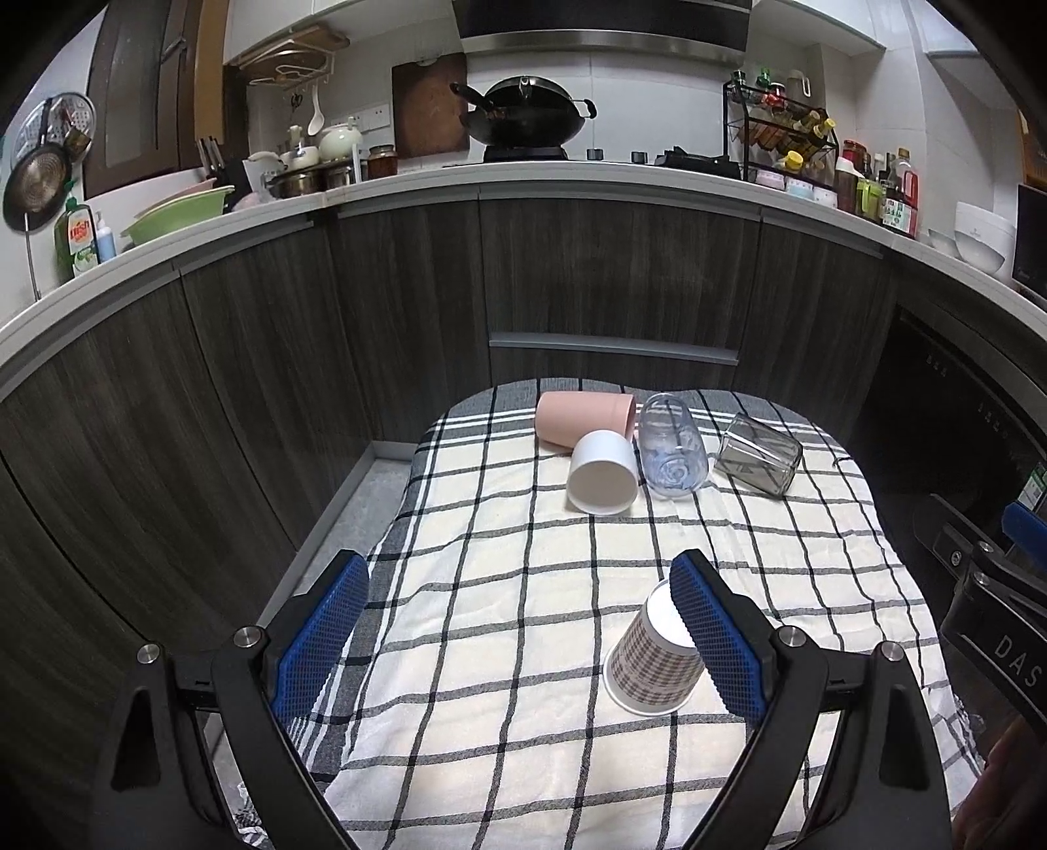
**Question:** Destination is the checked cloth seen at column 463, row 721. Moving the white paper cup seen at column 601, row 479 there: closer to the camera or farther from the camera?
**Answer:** closer

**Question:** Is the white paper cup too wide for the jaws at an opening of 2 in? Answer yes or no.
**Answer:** yes

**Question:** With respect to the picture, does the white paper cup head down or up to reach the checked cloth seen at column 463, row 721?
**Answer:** down

